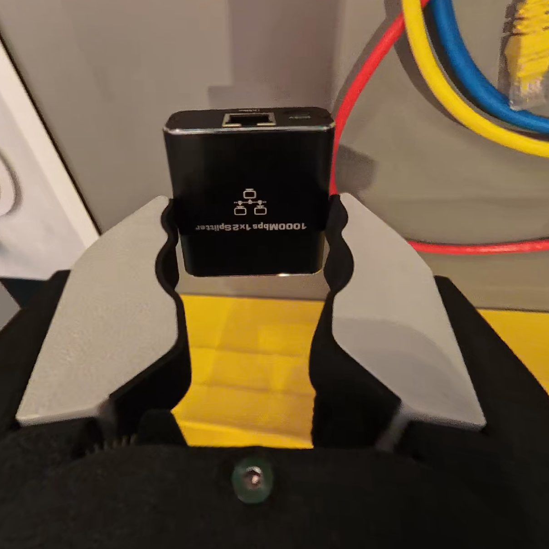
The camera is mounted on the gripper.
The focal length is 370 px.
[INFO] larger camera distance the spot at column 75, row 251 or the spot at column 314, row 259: spot at column 75, row 251
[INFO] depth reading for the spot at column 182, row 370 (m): 0.08
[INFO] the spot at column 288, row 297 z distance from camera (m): 0.28
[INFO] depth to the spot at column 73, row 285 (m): 0.08
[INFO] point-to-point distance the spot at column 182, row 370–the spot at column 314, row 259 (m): 0.07
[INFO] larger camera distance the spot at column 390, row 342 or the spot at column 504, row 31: spot at column 504, row 31
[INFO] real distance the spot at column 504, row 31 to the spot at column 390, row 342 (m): 0.14
